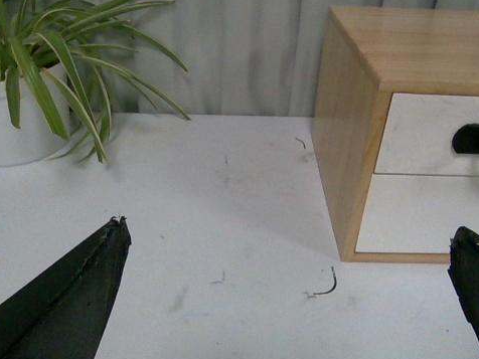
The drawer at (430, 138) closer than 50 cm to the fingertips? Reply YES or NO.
YES
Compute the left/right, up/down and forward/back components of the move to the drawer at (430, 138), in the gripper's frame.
right 14.9 cm, down 10.2 cm, forward 22.0 cm
